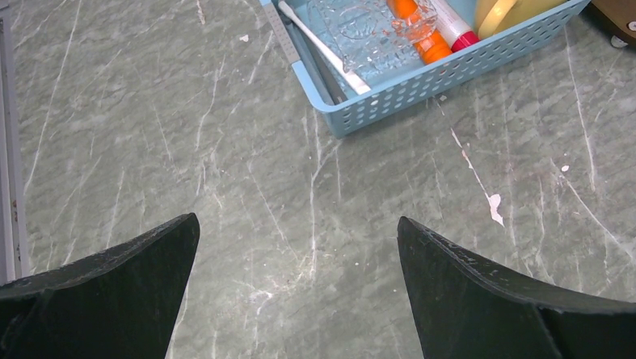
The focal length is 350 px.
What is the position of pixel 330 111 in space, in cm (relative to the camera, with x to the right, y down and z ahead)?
(1.1, -6.1, 31.7)

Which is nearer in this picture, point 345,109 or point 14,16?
point 345,109

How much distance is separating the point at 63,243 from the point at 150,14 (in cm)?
32.5

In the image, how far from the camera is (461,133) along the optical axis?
38.2 centimetres

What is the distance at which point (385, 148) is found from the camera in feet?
1.267

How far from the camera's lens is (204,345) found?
34.6 cm

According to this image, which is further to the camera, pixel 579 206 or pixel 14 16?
pixel 14 16

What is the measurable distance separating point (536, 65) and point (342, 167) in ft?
0.813

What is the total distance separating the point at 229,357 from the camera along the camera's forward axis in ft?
1.115

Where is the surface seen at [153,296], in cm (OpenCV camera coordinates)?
(-5.1, 3.6, 10.6)

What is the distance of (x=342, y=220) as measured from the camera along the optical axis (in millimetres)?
368

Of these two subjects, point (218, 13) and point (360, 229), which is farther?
point (218, 13)

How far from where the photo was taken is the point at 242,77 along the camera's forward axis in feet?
1.425

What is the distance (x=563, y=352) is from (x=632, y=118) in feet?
1.420

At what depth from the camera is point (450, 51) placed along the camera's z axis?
0.385m

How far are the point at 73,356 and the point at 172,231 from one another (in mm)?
53

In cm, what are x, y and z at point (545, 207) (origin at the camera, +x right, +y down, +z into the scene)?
(22.7, 2.8, 35.0)

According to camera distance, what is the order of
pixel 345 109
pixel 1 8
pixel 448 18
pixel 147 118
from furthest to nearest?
pixel 1 8
pixel 147 118
pixel 448 18
pixel 345 109

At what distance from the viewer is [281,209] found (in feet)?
1.242

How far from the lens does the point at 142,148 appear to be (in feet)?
1.380

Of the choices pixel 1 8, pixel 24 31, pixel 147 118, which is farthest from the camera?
pixel 1 8

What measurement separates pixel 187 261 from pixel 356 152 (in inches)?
10.88

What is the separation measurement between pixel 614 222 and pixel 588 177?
0.047 metres
